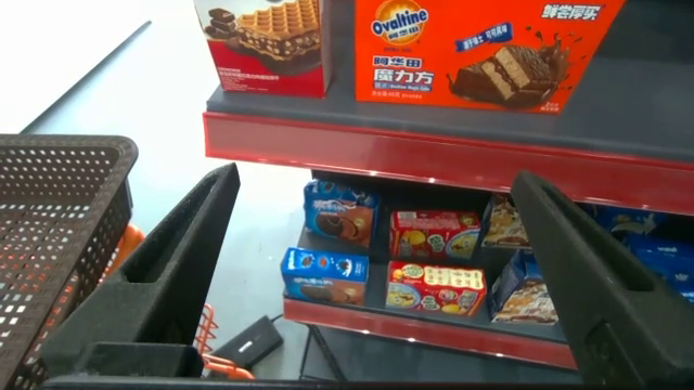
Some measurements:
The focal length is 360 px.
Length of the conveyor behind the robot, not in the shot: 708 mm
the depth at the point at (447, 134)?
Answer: approximately 0.290 metres
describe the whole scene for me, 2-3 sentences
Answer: A gripper's two dark fingers reach toward a dark shelf with red front edges, stocked with boxed snacks. Large boxes sit on the upper level, with smaller blue and red boxes on the level below. A brown perforated plastic basket is at the left, and the floor is pale and shiny.
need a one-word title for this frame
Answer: Snacks
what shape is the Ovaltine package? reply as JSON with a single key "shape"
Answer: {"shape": "rectangular box"}
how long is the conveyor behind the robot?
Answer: 708 mm
